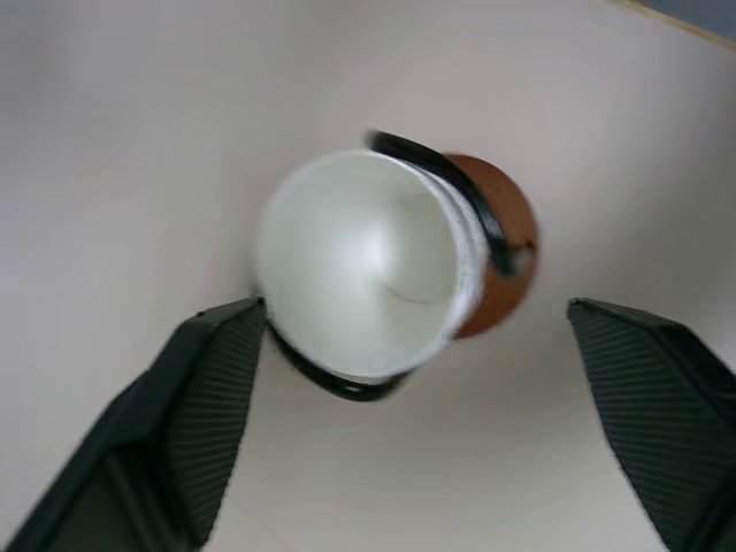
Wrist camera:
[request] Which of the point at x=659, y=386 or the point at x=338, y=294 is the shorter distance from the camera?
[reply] the point at x=659, y=386
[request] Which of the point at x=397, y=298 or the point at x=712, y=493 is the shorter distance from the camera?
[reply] the point at x=712, y=493
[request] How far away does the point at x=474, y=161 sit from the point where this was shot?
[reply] 24.2 centimetres
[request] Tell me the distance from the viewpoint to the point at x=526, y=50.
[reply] 23.1 centimetres
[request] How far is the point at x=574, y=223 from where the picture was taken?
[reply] 23.5 centimetres
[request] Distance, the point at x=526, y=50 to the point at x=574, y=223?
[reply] 9.3 centimetres
